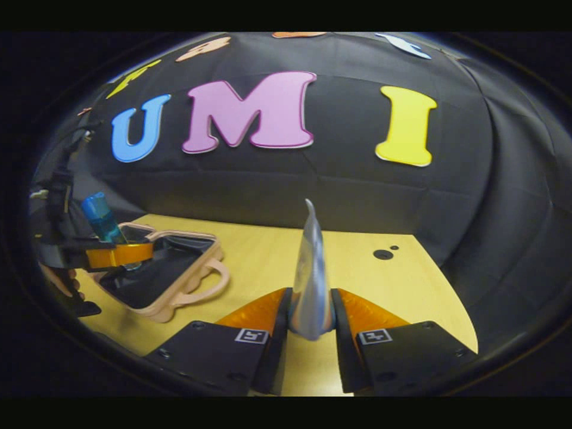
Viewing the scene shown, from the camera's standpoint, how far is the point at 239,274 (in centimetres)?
35.6

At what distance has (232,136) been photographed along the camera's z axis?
42.6cm

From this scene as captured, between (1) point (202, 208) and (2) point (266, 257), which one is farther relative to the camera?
(1) point (202, 208)

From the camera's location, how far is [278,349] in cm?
5.7

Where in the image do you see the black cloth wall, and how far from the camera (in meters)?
[342, 190], 0.466 meters

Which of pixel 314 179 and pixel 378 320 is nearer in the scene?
pixel 378 320

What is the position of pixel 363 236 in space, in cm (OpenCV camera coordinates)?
(22.9, 7.1, 49.7)

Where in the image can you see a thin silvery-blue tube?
(310, 280)

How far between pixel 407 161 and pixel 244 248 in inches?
20.14

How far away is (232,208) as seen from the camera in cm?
57.3

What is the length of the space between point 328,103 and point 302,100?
6.2 centimetres

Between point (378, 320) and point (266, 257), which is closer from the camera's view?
point (378, 320)

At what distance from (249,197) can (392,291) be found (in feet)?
1.526

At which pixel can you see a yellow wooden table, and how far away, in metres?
[260, 261], 0.401 metres

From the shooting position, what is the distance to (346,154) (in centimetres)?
40.8

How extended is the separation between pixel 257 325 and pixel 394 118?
1.669 ft

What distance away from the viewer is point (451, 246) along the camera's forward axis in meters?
0.468

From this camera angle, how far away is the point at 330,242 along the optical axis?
1.567 ft

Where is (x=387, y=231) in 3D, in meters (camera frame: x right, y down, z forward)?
(0.322, 0.057, 0.508)

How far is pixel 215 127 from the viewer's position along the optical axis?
41.6 cm

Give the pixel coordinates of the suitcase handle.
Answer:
[207, 286]
